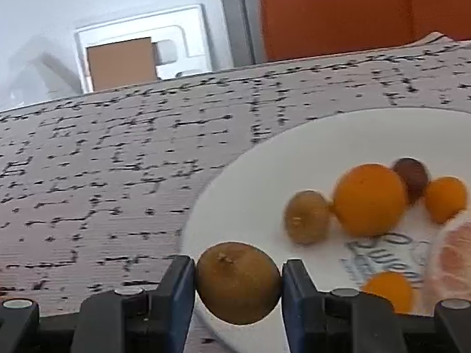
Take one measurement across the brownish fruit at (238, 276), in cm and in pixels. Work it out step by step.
Physical span ≈ 2.1 cm
Opposite edges: (238, 242), (238, 325)
Span in the image = 325 − 242 = 83 px
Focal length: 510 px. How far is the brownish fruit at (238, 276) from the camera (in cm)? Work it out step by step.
Depth = focal length × physical span / span in the image = 510 × 2.1 / 83 = 12.9 cm
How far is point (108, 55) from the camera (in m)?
1.743
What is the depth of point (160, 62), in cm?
177.9
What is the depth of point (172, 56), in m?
1.772
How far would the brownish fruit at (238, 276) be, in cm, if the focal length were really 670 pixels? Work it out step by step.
Depth = focal length × physical span / span in the image = 670 × 2.1 / 83 = 17.0 cm
